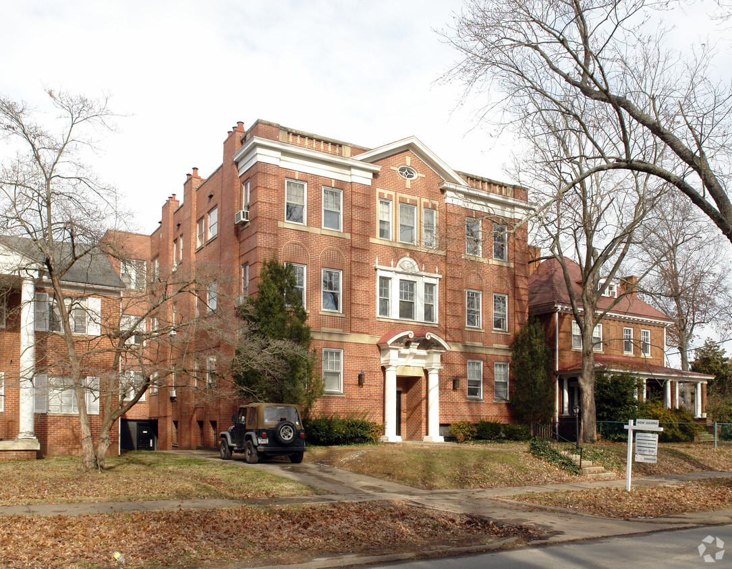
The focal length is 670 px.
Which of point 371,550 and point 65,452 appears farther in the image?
point 65,452

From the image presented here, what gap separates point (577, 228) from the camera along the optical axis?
89.7 feet

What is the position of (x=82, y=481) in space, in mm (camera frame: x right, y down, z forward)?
(-6497, 4509, 15383)

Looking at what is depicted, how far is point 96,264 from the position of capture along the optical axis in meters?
22.5

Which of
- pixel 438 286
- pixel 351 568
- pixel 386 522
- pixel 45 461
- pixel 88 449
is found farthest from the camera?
pixel 438 286

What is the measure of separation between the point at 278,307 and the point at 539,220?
11.6m

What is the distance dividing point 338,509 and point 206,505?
2.46 m

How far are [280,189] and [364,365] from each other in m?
7.86

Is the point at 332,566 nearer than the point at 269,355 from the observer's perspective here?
Yes

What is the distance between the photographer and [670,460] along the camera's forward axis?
24062mm

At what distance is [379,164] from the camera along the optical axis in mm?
29219

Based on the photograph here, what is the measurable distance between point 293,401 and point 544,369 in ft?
44.7

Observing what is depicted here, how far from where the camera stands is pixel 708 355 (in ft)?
152

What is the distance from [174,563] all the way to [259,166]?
1935 centimetres

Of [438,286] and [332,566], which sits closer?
[332,566]

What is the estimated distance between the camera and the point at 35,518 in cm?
1055

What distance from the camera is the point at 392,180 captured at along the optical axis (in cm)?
2950

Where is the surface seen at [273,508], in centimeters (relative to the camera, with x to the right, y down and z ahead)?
(-169, 410, 1227)

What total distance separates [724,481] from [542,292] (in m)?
18.2

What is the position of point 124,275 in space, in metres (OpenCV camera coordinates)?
(-6.75, -0.25, 18.75)

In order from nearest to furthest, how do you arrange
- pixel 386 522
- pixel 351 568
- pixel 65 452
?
pixel 351 568
pixel 386 522
pixel 65 452

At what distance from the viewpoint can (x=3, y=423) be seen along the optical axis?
74.5ft

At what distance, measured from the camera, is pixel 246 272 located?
26.8m
